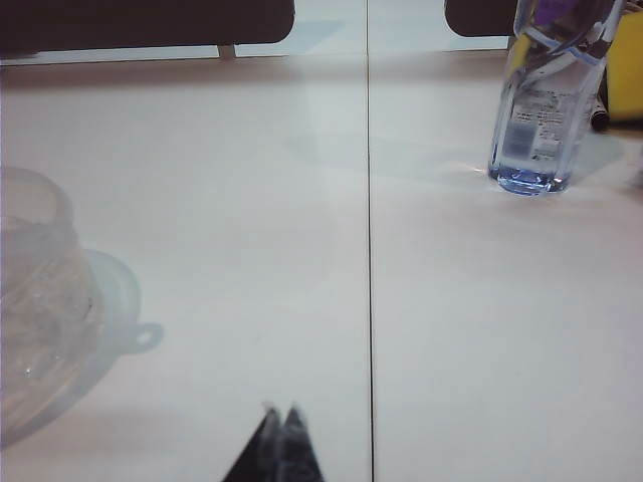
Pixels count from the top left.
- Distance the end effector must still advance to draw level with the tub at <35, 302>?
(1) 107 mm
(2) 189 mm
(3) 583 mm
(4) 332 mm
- (1) 107 mm
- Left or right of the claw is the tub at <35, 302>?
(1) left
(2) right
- (1) left
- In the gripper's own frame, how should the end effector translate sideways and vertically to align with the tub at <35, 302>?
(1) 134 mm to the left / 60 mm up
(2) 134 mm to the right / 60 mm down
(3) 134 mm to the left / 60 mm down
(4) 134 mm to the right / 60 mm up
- (3) 134 mm to the left / 60 mm down
